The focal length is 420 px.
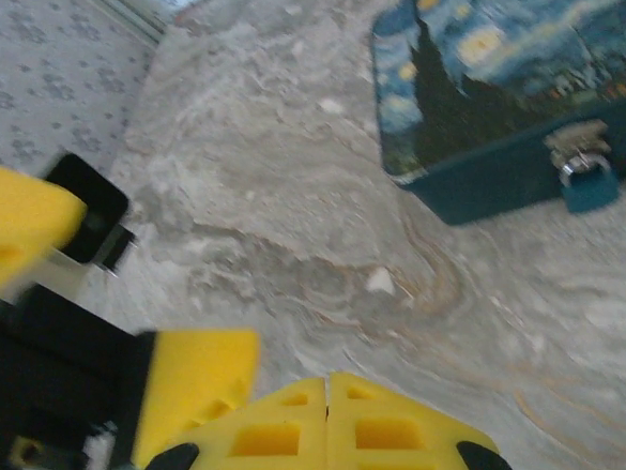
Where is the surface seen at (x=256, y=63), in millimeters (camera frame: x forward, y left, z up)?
(493, 66, 201)

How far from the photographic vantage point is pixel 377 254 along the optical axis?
0.295 m

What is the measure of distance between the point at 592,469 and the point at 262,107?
405 mm

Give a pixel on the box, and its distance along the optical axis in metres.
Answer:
(492, 78), 0.197 metres

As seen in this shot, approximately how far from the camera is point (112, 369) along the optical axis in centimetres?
18.5

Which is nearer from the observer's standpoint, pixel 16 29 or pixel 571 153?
pixel 571 153

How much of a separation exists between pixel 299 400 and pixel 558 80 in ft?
0.574

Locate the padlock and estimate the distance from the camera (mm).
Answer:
[591,185], 201 mm

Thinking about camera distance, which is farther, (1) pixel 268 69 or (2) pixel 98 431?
(1) pixel 268 69

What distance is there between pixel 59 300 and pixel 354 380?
0.479 ft

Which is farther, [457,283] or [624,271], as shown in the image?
[457,283]

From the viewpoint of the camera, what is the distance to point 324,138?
14.66 inches

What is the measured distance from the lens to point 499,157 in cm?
19.4

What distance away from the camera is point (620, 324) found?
19.4 cm

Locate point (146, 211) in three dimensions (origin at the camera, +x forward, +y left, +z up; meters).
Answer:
(0.538, 0.213, 0.030)

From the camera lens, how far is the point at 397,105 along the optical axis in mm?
229

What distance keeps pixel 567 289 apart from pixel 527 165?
7.0 cm

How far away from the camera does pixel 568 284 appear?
213mm

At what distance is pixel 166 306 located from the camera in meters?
0.437
